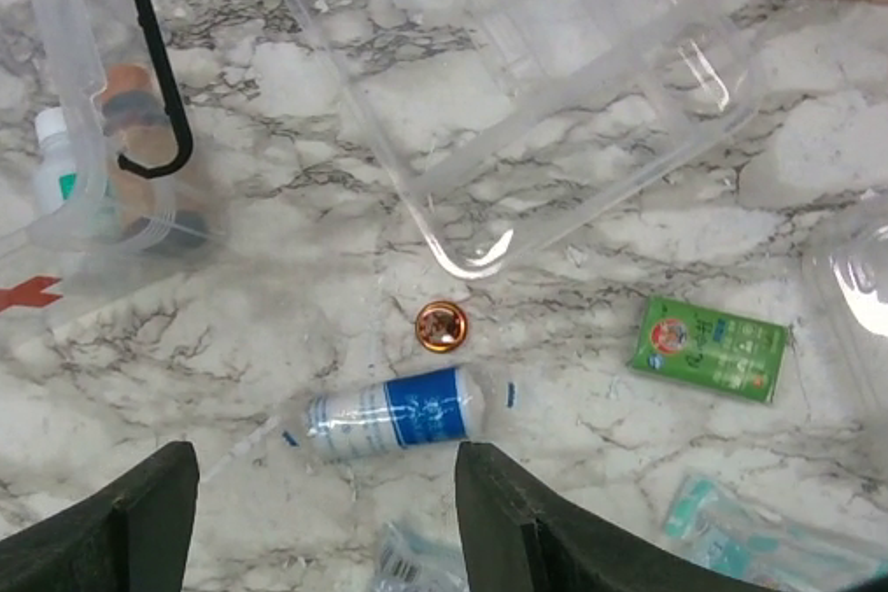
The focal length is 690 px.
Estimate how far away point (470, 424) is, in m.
0.316
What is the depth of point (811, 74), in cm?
29.8
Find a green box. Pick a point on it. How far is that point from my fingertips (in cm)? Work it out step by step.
Where the fingertips would meet: pixel (325, 455), depth ~ 14.9 cm
Green box: pixel (697, 345), depth ~ 29.2 cm
Ahead = object depth - fingertip depth = 29.2 - 14.9 = 14.3 cm
Right of the fingertips ~ 15.2 cm
Down from the fingertips ~ -2.9 cm
Straight-line distance = sqrt(ahead**2 + right**2 + down**2) = sqrt(14.3**2 + 15.2**2 + (-2.9)**2) = 21.1 cm
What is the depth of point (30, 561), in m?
0.083
